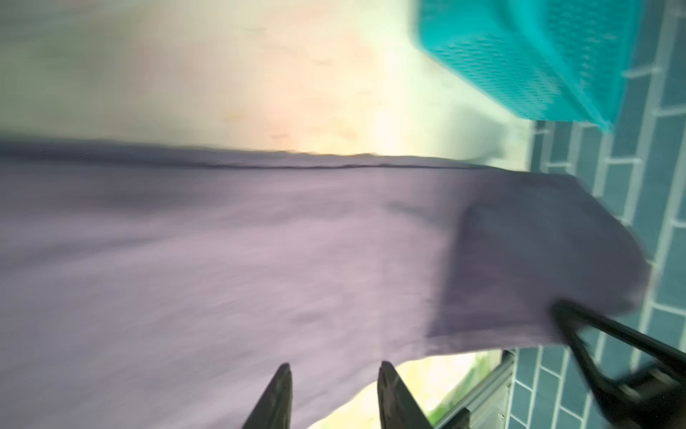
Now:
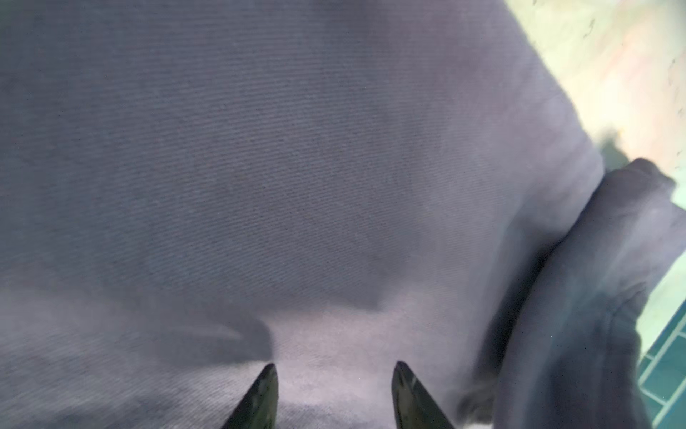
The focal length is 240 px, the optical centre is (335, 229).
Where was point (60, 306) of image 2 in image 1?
out of view
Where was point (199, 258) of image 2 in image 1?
out of view
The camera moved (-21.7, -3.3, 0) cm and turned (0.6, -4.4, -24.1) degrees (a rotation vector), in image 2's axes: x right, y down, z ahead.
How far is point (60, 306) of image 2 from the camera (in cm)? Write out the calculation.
Match in image 1: out of view, so can't triangulate
Depth by eye ≈ 7.2 cm
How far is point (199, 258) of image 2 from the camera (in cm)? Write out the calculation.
Match in image 1: out of view, so can't triangulate
Depth by eye ≈ 8.3 cm
